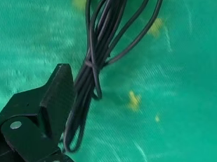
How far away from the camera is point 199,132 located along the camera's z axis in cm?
25.6

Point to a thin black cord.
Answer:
(113, 31)

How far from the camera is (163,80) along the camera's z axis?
0.775 feet

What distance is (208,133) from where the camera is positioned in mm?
258

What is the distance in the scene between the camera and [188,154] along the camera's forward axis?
260 millimetres

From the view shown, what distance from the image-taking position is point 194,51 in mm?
235

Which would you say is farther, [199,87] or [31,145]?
[199,87]

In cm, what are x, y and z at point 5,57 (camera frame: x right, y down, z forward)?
(-6.7, -1.6, 21.1)

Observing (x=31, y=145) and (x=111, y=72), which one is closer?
(x=31, y=145)

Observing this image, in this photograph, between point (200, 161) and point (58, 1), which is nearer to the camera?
point (58, 1)

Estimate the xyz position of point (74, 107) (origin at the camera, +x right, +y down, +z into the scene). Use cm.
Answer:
(-2.3, 1.8, 22.3)

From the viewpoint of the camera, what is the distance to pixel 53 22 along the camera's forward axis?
21.0 centimetres

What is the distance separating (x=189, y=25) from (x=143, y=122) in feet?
0.276

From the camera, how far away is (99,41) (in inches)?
8.33

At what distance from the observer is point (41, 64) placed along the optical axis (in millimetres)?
217

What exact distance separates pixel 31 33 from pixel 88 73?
4.6cm

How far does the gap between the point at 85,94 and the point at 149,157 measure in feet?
0.257

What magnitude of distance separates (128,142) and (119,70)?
5.9 centimetres
